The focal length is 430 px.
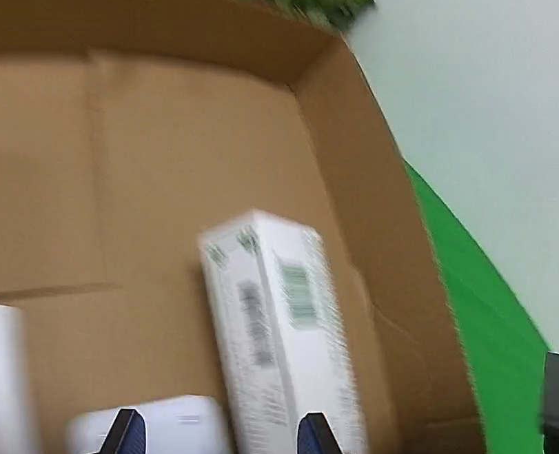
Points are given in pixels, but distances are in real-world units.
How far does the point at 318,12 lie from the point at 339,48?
62.6 cm

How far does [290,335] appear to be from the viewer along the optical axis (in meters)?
0.19

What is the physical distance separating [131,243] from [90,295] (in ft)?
0.13

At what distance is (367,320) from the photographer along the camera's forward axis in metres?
0.29

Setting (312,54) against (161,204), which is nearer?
(161,204)

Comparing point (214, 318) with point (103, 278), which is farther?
point (214, 318)

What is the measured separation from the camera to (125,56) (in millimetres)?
284

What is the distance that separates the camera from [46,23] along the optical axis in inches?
9.11

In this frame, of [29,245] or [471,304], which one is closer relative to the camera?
[29,245]

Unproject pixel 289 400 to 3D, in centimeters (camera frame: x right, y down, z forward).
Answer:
(0.6, 7.6, 17.6)

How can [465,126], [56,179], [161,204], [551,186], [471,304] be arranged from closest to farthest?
[56,179] → [161,204] → [471,304] → [551,186] → [465,126]

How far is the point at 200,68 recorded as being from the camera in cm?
31.8

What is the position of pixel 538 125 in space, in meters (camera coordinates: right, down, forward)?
(0.412, -0.180, 0.571)

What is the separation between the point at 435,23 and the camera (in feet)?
2.36

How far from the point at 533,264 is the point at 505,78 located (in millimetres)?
305

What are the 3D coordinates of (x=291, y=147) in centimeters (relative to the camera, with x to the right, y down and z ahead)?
(1.1, -6.3, 33.1)

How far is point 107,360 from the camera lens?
18.6 centimetres

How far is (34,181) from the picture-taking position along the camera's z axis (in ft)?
0.68

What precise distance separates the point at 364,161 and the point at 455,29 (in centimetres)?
58.1

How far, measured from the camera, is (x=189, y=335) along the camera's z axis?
21.7 centimetres

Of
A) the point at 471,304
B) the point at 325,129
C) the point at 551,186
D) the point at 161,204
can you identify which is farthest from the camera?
the point at 551,186

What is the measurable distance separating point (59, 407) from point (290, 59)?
31.4 cm

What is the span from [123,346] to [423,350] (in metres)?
0.18
